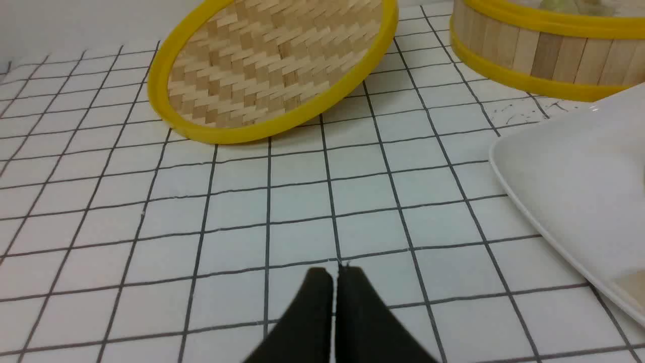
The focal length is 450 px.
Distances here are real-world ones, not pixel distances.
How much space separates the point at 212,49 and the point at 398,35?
0.21 metres

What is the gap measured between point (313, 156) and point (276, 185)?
1.67 inches

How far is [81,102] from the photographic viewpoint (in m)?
0.47

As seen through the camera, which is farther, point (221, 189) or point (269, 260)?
point (221, 189)

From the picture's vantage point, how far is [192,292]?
0.910 feet

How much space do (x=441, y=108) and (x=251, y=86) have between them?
0.17 m

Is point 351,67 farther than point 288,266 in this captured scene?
Yes

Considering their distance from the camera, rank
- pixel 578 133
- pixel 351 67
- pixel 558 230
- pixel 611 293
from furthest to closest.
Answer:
pixel 351 67
pixel 578 133
pixel 558 230
pixel 611 293

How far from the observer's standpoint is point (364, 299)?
0.314 feet

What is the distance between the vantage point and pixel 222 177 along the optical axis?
35.8 cm

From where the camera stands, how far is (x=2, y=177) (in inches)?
15.04

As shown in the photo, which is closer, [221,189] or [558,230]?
[558,230]

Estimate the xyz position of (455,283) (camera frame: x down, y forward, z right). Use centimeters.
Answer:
(5.6, 26.6, 7.6)

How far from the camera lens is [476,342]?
0.779ft

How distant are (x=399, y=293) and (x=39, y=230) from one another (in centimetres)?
26.0

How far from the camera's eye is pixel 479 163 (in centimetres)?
34.2

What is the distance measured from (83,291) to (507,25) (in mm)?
385

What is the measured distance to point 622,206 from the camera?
0.29 metres

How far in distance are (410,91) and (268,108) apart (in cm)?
13.6

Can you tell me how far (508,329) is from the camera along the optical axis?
0.24 m

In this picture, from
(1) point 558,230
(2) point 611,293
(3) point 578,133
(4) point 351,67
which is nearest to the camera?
(2) point 611,293

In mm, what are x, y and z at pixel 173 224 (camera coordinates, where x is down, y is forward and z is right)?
(27, 323, -108)

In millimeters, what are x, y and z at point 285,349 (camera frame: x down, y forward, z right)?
(27, 77, -7)
